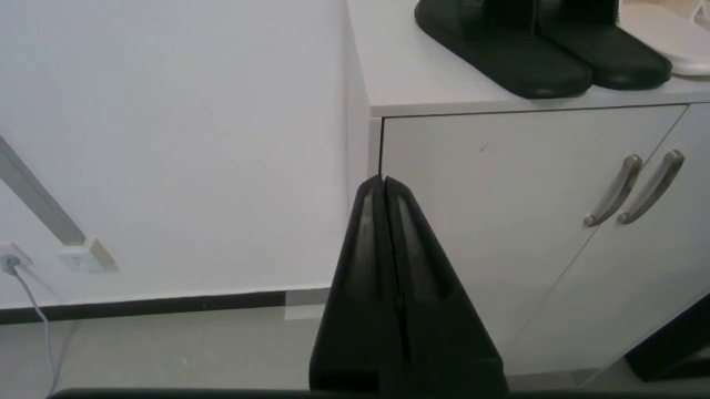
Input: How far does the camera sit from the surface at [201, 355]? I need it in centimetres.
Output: Somewhere near 79.9 centimetres.
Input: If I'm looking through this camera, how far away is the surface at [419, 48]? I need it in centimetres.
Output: Close to 29.7 centimetres.
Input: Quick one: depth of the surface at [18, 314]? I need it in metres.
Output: Somewhere near 0.813 metres.
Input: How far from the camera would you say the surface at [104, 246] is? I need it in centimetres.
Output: Somewhere near 68.7 centimetres.
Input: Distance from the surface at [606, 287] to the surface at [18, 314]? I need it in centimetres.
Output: Estimated: 114.6 centimetres.
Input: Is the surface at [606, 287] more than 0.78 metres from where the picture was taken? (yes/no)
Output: No.
